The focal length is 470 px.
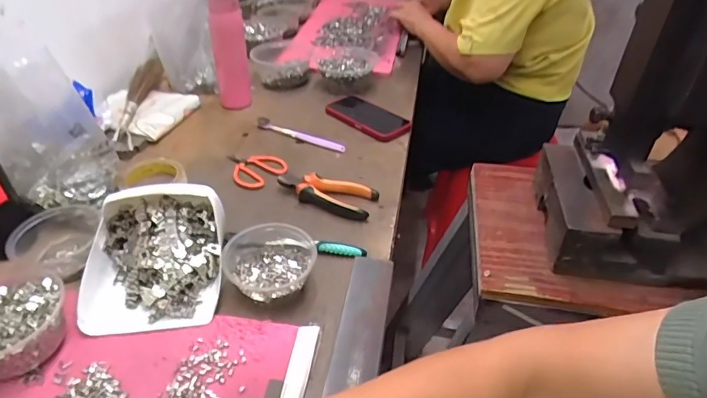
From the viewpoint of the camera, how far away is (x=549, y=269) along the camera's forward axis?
0.646 m

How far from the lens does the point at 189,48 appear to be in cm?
95.9

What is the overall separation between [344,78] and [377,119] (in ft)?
0.376

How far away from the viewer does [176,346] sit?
48.7cm

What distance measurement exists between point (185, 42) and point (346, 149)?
0.436 meters

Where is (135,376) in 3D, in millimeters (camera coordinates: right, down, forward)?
(-217, 176, 460)

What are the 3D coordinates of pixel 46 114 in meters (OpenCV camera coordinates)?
(-0.400, -0.110, 0.596)

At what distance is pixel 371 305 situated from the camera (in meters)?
0.541

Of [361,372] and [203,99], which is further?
[203,99]

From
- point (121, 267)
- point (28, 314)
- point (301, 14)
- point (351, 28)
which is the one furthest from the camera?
point (301, 14)

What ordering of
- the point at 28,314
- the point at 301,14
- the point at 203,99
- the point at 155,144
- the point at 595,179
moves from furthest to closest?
the point at 301,14 → the point at 203,99 → the point at 155,144 → the point at 595,179 → the point at 28,314

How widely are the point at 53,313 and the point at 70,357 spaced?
0.052 metres

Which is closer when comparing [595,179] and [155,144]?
[595,179]

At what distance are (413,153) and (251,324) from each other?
2.786ft

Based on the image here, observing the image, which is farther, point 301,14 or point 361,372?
point 301,14

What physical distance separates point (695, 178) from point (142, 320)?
688mm

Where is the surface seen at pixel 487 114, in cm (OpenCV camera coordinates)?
(33.2, -21.0, 119.1)

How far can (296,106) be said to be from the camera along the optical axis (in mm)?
995

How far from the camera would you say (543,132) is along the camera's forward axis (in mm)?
1255

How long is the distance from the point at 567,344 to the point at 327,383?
9.03 inches

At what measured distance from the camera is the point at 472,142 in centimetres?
125.0

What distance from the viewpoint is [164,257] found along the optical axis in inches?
21.06

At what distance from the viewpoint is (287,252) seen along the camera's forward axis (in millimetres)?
588
